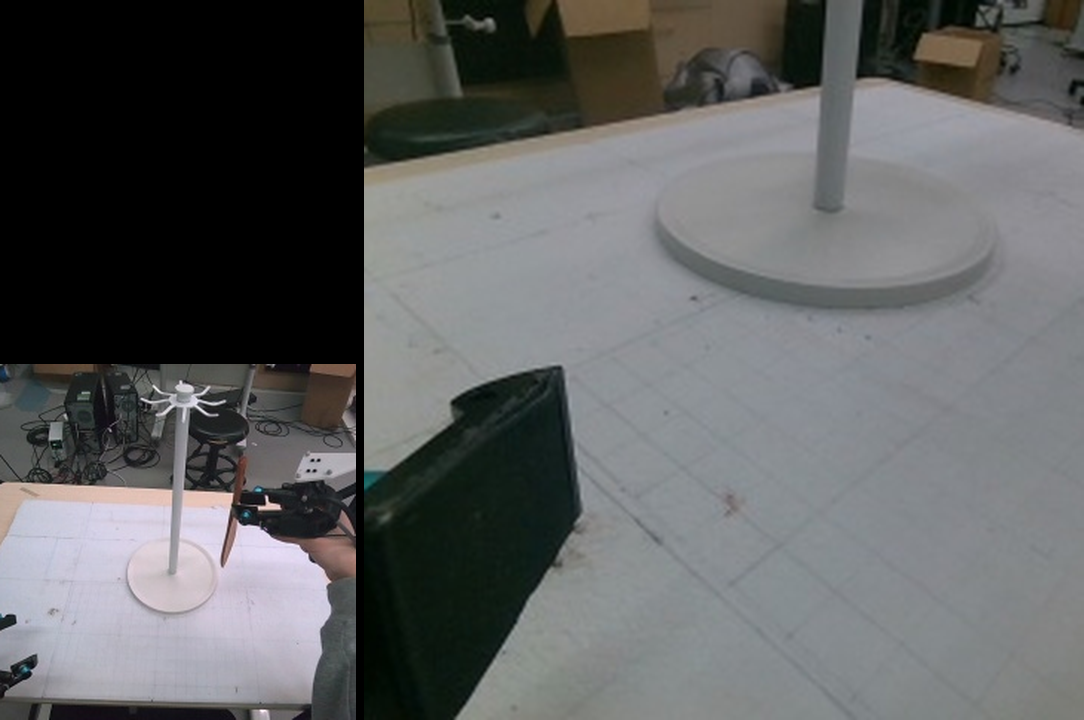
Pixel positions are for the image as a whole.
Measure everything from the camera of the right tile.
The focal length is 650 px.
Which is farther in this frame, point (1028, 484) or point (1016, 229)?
point (1016, 229)

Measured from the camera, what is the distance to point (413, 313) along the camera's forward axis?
321 mm

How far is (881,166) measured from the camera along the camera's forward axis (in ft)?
1.526

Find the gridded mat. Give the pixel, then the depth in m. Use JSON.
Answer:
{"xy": [905, 436], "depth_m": 0.246}

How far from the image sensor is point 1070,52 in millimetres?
3709

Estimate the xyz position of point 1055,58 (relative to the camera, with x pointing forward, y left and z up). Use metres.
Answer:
(3.729, -2.033, 1.860)

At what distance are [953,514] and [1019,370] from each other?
10.0cm

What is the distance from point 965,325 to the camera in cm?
31.2

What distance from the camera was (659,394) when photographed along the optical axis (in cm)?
27.0

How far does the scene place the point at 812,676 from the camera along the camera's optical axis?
17.1cm

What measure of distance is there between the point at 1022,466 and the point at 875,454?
0.056m

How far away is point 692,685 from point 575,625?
0.038 m

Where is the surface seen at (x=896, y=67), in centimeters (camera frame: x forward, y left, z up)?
(322.3, -88.4, 149.6)

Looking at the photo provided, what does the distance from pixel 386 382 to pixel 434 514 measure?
23.7cm

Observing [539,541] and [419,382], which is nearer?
[539,541]

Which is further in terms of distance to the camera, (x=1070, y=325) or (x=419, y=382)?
(x=1070, y=325)

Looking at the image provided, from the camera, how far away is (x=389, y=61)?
1.882m

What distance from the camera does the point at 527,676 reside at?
17.6 centimetres
